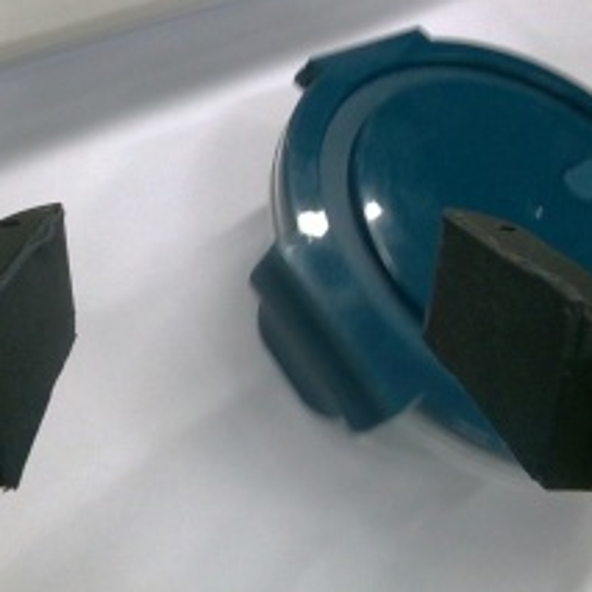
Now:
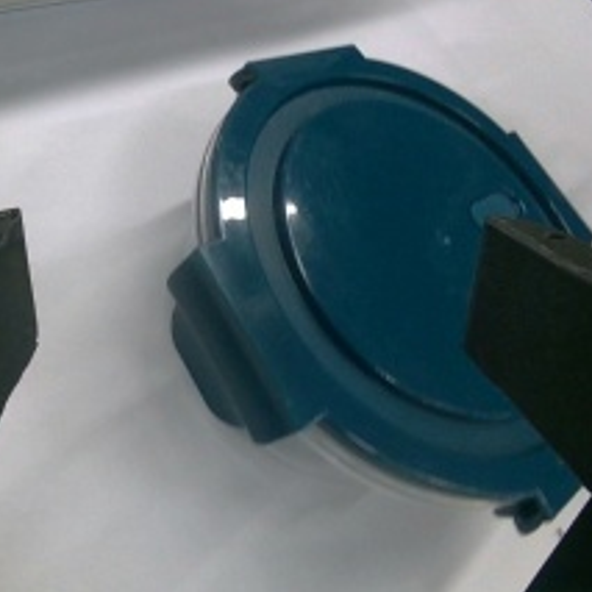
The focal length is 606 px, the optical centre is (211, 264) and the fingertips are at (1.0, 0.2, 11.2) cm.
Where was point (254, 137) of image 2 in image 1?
[323, 131]
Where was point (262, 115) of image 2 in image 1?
[329, 108]
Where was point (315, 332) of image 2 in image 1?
[403, 315]
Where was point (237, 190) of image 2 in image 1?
[310, 184]
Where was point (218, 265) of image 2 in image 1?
[297, 258]
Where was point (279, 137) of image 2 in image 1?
[348, 128]
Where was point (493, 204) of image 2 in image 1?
[589, 170]
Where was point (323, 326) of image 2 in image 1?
[411, 309]
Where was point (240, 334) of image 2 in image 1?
[324, 323]
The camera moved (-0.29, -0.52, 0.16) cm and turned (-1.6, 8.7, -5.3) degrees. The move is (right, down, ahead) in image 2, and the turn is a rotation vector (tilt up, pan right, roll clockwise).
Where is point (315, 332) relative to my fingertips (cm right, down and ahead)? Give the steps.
Same point in image 1: (403, 315)
Lens distortion: small
With the camera's turn undone = (403, 315) rotated by (1.6, -8.7, 5.3) degrees = (301, 309)
Shift in y = 309 - 332 = -23 px
Pixels from centre = 309 - 264 = 45 px
Depth = (focal length × move down - pixels from centre × move ahead) / shift = (606 × (-0.52) - 45 × 0.16) / (-23) = (-315.12 - 7.2) / (-23) = -322.32 / (-23) = 14.0 cm
Right of the camera = (x - centre x) × depth / focal length = (315 - 211) × 14.0 / 606 = 2.4 cm
Down from the camera = (y - centre y) × depth / focal length = (332 - 264) × 14.0 / 606 = 1.6 cm
Offset = (right, down, depth) - fingertips = (2.4, 1.6, 14.0) - (1.0, 0.2, 11.2) = (1.4, 1.4, 2.8) cm
If I closed now, would that point be between the fingertips? no
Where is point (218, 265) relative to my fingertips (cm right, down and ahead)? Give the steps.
Same point in image 1: (297, 258)
Lens distortion: small
With the camera's turn undone = (297, 258) rotated by (1.6, -8.7, 5.3) degrees = (206, 245)
Shift in y = 245 - 265 = -20 px
Pixels from centre = 245 - 264 = -19 px
Depth = (focal length × move down - pixels from centre × move ahead) / shift = (606 × (-0.52) - (-19) × 0.16) / (-20) = (-315.12 - (-3.04)) / (-20) = -312.08 / (-20) = 15.6 cm
Right of the camera = (x - centre x) × depth / focal length = (218 - 211) × 15.6 / 606 = 0.2 cm
Down from the camera = (y - centre y) × depth / focal length = (265 - 264) × 15.6 / 606 = 0.0 cm
Offset = (right, down, depth) - fingertips = (0.2, 0.0, 15.6) - (1.0, 0.2, 11.2) = (-0.8, -0.2, 4.4) cm
If I closed now, would that point be between the fingertips? no
